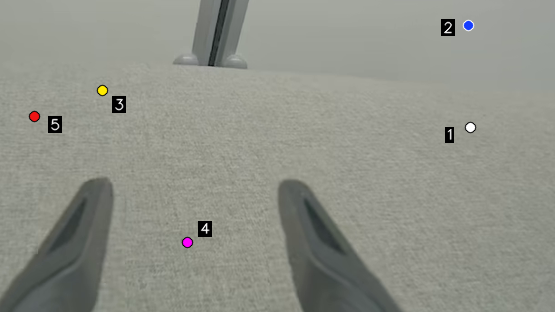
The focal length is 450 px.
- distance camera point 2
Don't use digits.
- Seven hundred eighty-one millimetres
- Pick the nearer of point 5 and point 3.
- Point 5
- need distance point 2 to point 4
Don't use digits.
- Seven hundred thirty-nine millimetres
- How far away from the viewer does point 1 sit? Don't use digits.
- Three hundred fifty-five millimetres
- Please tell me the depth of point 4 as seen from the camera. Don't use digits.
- One hundred eighty-two millimetres
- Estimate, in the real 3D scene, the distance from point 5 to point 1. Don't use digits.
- Three hundred four millimetres
